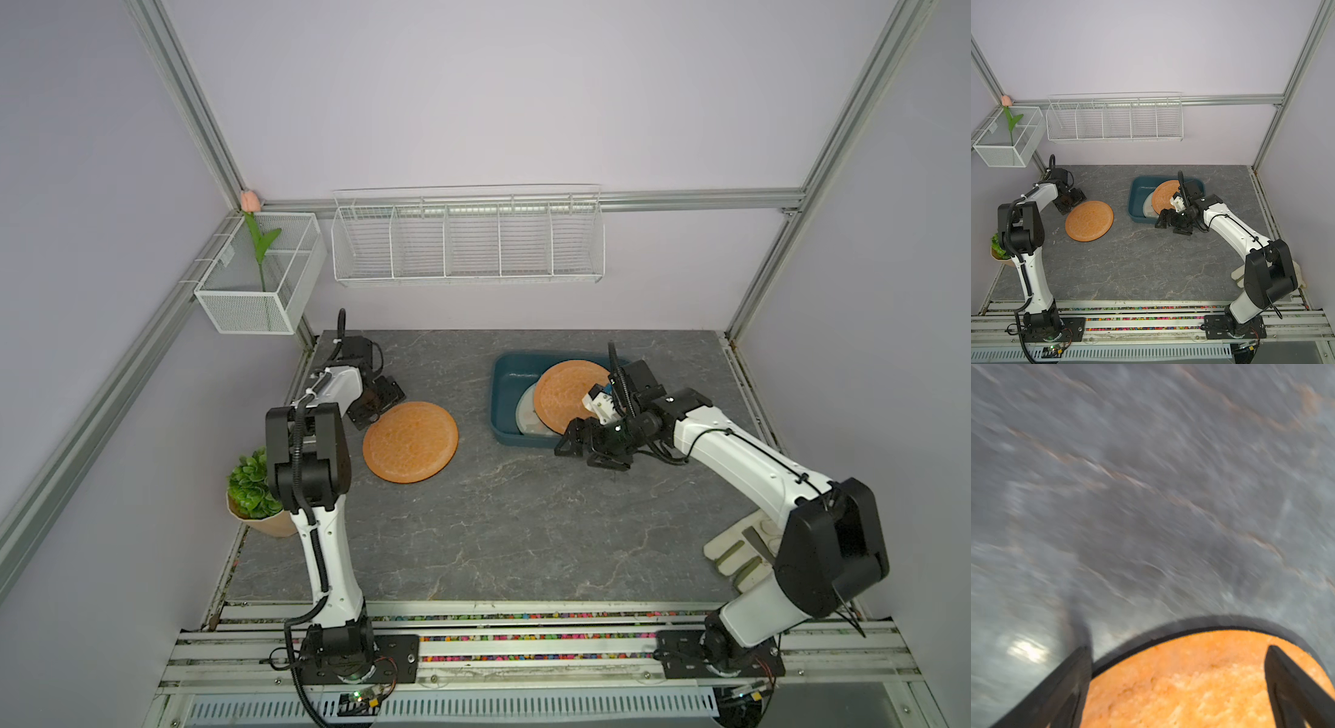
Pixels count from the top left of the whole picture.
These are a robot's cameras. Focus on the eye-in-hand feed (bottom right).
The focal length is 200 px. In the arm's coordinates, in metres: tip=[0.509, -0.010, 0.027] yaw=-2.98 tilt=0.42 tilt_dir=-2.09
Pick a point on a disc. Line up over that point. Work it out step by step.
Disc: at (1194, 685)
Where the gripper would land: (1168, 652)
Gap right in the image: about 0.014 m
Gap up in the image: about -0.020 m
Image right, in the arm's axes = (cos(yaw), sin(yaw)) = (cos(-2.98), sin(-2.98)) = (-0.987, -0.161)
Image up, in the arm's axes = (-sin(yaw), cos(yaw)) = (0.161, -0.987)
Move = gap right * image right + gap up * image up = 0.014 * (-0.987, -0.161) + (-0.020) * (0.161, -0.987) = (-0.017, 0.017) m
New position = tip + move = (0.509, -0.010) + (-0.017, 0.017) = (0.492, 0.007) m
Length of the move = sqrt((-0.017)^2 + 0.017^2) = 0.024 m
Lined up already (within 0.02 m)? 0.024 >= 0.02, so no
